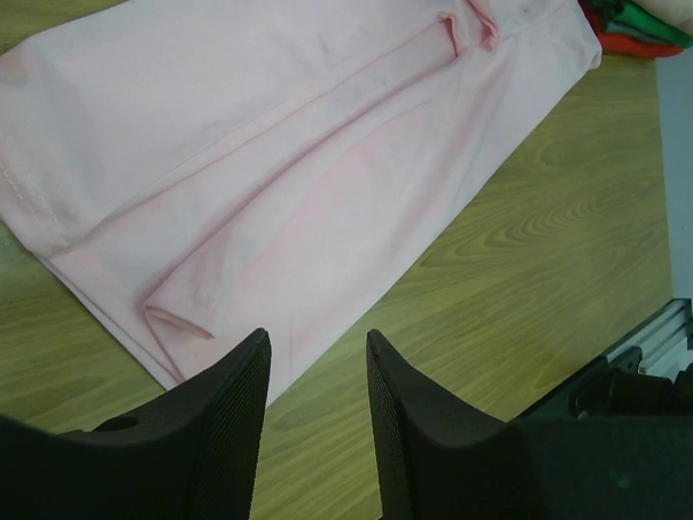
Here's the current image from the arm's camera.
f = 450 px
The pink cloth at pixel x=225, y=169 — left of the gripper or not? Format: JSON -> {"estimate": true}
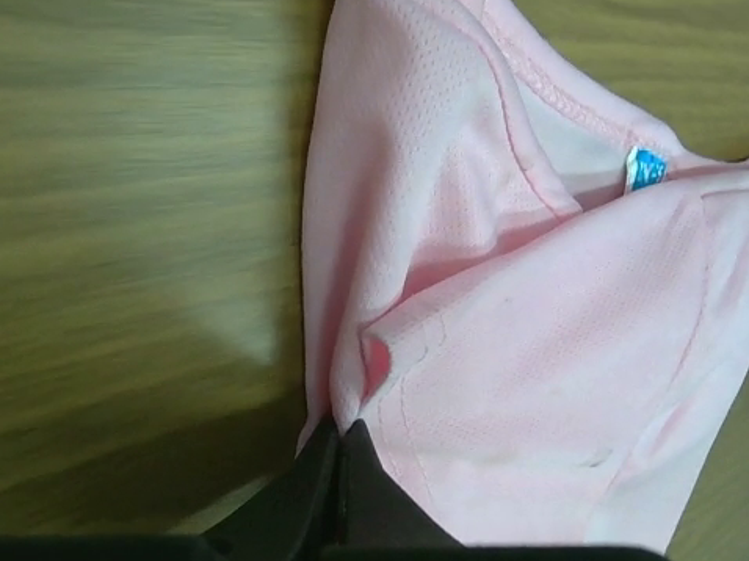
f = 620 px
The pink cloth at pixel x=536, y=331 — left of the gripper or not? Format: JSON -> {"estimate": false}
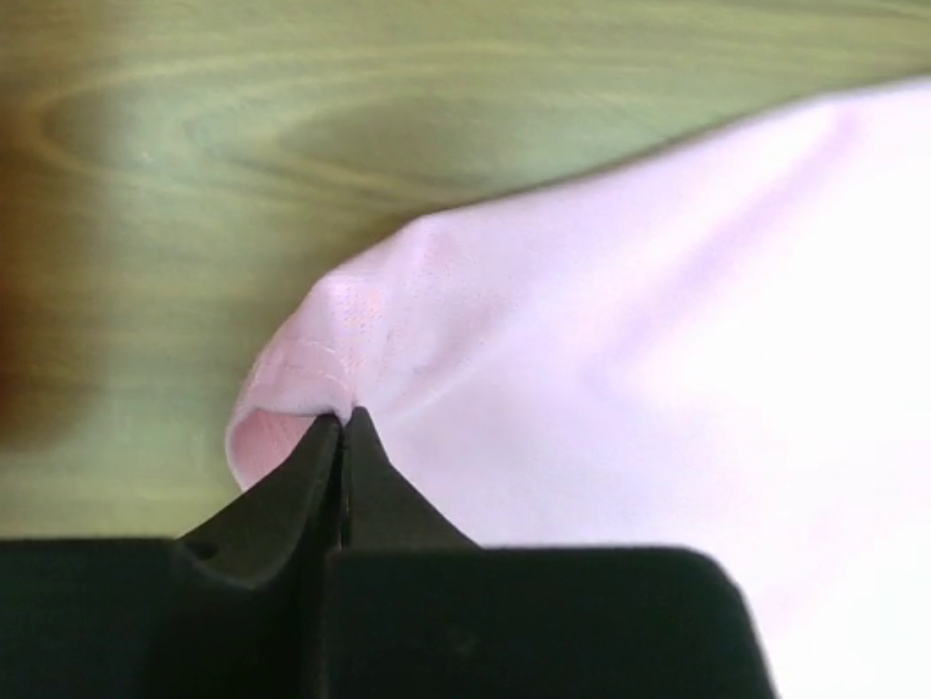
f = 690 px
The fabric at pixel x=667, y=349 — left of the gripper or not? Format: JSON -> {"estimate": false}
